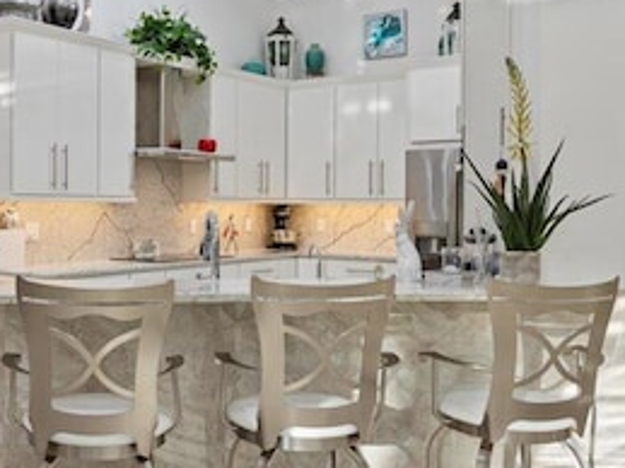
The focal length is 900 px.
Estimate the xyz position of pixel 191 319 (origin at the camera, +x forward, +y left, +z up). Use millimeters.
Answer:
(2993, 409, -286)

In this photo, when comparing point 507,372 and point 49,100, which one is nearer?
point 507,372

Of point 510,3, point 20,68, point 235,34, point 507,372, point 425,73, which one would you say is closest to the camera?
point 507,372

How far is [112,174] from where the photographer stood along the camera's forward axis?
6.12 meters

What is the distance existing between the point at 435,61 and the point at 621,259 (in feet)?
11.8

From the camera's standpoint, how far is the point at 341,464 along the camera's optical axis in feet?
10.4

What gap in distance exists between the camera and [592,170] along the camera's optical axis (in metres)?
3.42

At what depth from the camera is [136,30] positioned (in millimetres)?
6290

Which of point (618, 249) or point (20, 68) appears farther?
point (20, 68)

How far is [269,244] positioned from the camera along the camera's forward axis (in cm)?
813

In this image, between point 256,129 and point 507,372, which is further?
point 256,129

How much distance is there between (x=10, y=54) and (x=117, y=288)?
351 cm

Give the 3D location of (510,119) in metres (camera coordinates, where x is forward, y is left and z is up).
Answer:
(3.51, -0.74, 0.44)

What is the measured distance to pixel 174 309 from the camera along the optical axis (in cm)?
296

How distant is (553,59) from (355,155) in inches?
159

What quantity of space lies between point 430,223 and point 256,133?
5.83 feet

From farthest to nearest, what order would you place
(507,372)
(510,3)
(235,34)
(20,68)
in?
1. (235,34)
2. (20,68)
3. (510,3)
4. (507,372)

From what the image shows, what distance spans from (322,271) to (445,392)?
3.98 meters

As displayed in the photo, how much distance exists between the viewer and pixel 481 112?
458 cm

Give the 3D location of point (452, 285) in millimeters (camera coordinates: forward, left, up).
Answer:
(3354, -495, -186)

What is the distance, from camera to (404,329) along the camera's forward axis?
3219mm

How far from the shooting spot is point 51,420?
7.77 ft

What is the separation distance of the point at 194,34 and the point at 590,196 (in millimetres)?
3849
